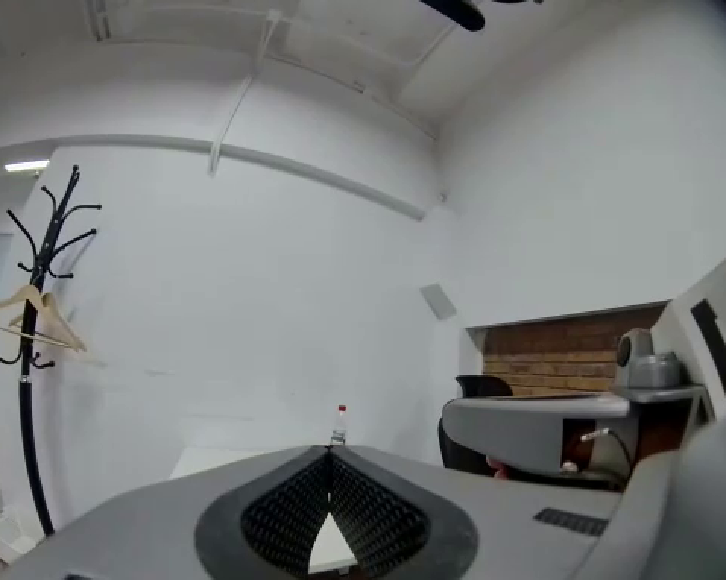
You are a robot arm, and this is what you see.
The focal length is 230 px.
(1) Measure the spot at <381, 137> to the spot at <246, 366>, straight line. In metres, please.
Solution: 1.724 metres
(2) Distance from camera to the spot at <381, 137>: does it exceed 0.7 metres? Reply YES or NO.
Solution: YES
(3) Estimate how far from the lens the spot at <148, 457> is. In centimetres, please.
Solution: 53.1 centimetres
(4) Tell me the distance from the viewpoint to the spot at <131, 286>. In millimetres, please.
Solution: 695 millimetres
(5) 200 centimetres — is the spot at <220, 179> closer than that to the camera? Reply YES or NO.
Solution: YES
